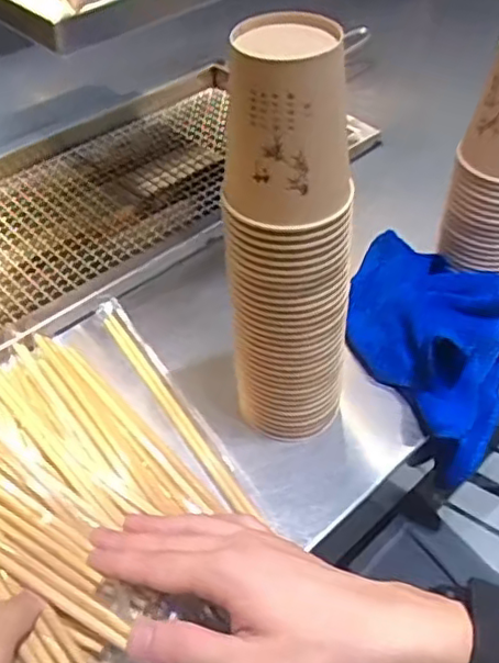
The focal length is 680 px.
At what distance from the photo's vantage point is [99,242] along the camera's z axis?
2.177ft

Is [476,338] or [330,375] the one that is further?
[476,338]

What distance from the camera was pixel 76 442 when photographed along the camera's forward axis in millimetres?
464

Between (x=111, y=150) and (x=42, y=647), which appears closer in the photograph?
(x=42, y=647)

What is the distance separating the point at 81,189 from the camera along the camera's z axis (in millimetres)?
724

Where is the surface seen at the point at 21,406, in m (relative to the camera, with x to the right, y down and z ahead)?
(-0.158, 0.052, 0.473)

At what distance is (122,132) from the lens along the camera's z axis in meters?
0.799

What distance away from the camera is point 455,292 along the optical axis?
0.550 meters

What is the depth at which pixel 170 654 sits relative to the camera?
1.077 ft

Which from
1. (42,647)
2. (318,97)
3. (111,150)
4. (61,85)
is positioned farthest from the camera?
(61,85)

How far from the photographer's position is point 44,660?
0.345 m

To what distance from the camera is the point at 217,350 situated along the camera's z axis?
0.535 metres

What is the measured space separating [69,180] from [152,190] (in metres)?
0.093

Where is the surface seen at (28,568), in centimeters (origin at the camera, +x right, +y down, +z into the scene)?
(-12.0, 12.9, 37.5)

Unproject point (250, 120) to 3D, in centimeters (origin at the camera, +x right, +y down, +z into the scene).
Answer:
(0.0, -10.0, 31.6)

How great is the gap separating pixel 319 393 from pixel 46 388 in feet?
0.654

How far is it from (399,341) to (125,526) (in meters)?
0.231

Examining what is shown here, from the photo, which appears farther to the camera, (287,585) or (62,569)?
(62,569)

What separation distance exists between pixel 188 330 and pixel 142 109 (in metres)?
0.397

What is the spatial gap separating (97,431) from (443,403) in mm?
242

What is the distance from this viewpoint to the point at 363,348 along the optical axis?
0.520 meters

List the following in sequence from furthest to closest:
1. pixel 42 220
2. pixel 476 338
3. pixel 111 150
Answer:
pixel 111 150 → pixel 42 220 → pixel 476 338

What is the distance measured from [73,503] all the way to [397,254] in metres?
0.301
